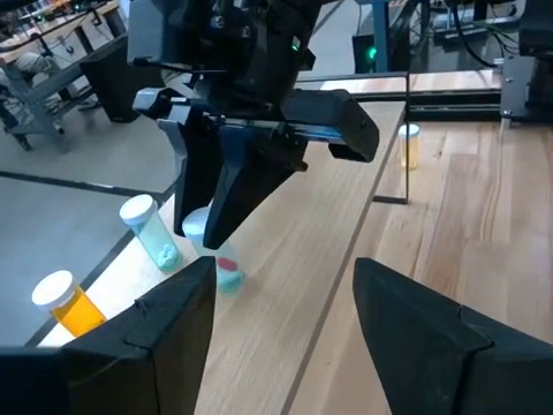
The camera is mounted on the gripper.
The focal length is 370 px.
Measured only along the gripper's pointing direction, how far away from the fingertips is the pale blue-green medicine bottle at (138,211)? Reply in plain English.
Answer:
Depth-wise, along the approach, the pale blue-green medicine bottle at (138,211) lies in front of the fingers by 16.0cm.
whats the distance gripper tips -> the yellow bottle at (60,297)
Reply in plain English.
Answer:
Right now, the yellow bottle at (60,297) is 17.8cm from the gripper tips.
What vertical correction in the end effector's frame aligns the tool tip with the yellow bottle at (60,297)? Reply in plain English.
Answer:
The up/down offset of the yellow bottle at (60,297) from the tool axis, in the tool frame, is 7.2cm down.
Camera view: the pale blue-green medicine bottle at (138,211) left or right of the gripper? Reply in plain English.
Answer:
Relative to the gripper, the pale blue-green medicine bottle at (138,211) is on the left.
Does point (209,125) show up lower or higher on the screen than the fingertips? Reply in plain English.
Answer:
In the picture, point (209,125) appears higher than the fingertips.
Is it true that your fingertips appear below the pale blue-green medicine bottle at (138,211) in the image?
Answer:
Yes.
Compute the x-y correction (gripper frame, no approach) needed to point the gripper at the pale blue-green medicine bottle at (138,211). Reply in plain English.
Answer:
In the end effector's frame, pointing the fingers straight at the pale blue-green medicine bottle at (138,211) calls for a shift of 9.8cm to the left and 3.9cm down.
